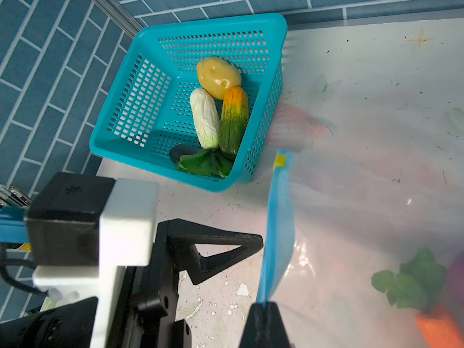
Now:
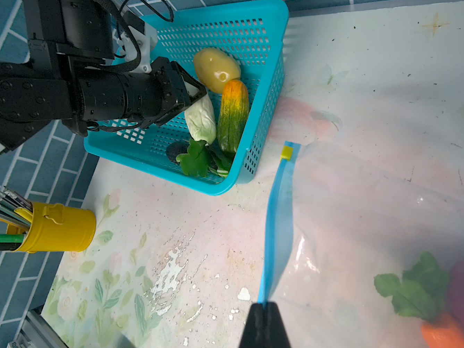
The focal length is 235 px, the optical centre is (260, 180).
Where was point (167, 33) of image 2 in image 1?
[171, 42]
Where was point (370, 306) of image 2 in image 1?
[362, 298]
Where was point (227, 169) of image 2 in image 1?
[228, 170]
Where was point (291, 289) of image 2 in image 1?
[290, 288]
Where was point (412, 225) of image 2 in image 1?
[401, 221]
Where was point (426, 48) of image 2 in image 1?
[413, 60]
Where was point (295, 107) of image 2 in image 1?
[293, 112]
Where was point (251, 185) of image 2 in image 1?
[250, 185]
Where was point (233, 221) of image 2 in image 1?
[232, 220]
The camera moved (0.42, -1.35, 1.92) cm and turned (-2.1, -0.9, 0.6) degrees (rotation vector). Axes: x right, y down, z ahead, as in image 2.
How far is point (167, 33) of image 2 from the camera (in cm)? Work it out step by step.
Same point in image 1: (171, 42)
Lens distortion: small, but non-square pixels can throw off triangulation
Estimated depth ≈ 45.1 cm
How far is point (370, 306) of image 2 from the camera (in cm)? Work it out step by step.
Same point in image 1: (362, 298)
Lens distortion: small, but non-square pixels can throw off triangulation
Estimated depth ≈ 28.7 cm
